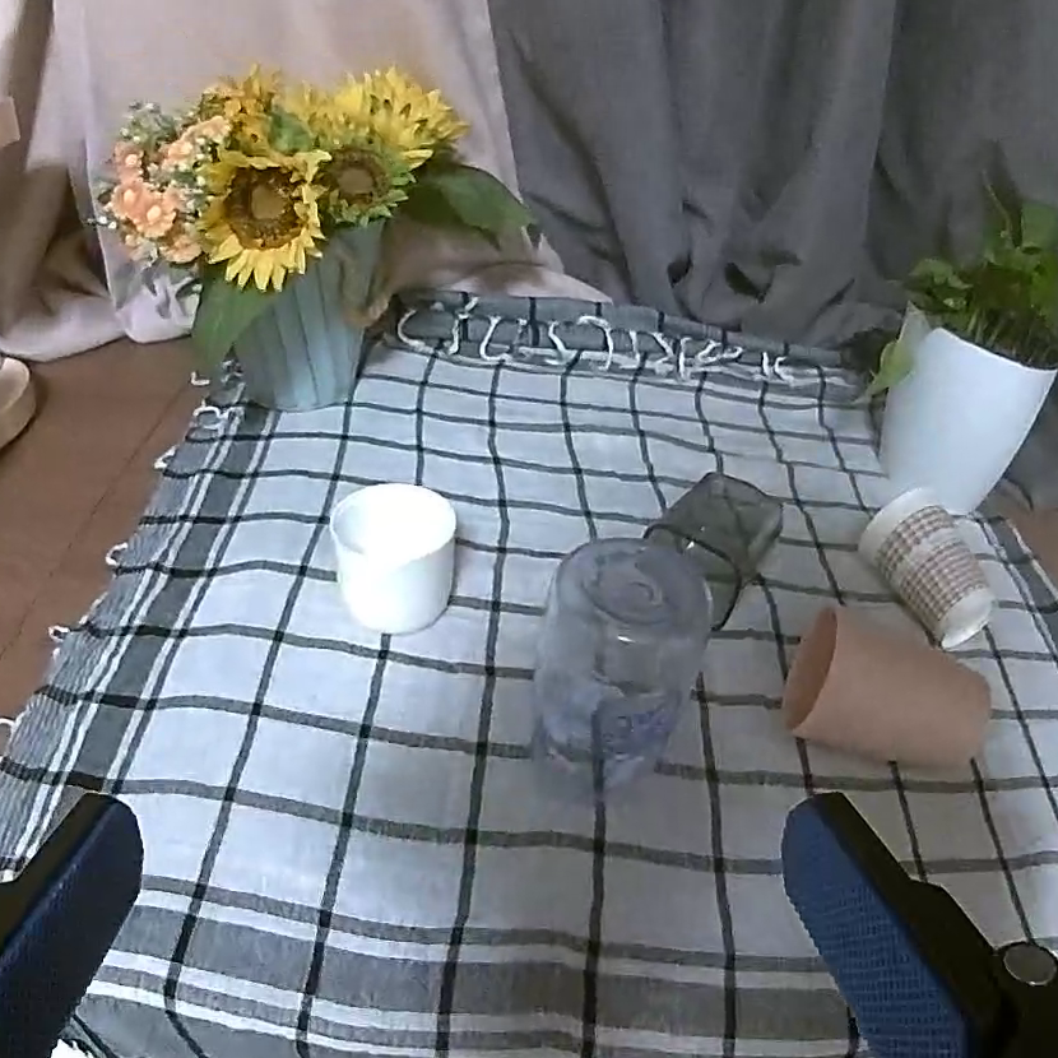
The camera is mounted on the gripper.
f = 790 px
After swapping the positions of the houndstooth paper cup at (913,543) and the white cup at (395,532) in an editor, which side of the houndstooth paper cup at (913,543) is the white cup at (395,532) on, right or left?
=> Right.
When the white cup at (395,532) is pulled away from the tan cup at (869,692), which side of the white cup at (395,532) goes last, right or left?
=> Right.
